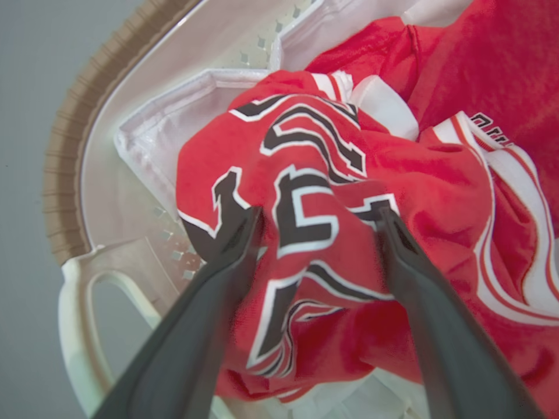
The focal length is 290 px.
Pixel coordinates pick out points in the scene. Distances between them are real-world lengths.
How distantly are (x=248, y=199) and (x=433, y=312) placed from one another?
0.233 feet

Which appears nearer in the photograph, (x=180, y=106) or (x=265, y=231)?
(x=265, y=231)

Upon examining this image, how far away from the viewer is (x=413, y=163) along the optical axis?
118mm

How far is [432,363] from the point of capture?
6.1cm

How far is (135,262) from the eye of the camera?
13.8 centimetres

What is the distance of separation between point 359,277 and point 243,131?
3.06 inches

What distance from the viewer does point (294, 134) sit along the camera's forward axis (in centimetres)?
10.2

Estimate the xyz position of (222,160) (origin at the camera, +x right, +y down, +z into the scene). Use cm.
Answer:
(-2.4, -2.2, 12.8)

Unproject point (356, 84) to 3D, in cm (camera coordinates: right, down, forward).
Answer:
(5.0, -8.2, 17.8)

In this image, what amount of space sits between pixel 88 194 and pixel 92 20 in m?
0.262

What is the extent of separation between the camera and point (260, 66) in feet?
0.520

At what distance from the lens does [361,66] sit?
0.180 m

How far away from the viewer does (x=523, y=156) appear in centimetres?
13.1

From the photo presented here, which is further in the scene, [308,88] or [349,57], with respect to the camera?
[349,57]

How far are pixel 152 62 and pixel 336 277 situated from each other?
0.384 feet

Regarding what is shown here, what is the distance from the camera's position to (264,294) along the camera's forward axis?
0.271 ft

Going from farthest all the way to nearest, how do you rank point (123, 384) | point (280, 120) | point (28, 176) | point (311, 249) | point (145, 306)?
point (28, 176) → point (145, 306) → point (280, 120) → point (311, 249) → point (123, 384)

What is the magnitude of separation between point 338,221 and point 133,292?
0.098m

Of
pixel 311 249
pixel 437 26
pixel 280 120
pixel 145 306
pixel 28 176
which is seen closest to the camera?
pixel 311 249

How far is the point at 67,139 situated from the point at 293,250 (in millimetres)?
104

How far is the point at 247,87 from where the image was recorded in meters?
0.159

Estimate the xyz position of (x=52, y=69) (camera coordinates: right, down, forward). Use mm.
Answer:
(-226, -140, 294)

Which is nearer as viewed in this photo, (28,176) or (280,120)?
(280,120)
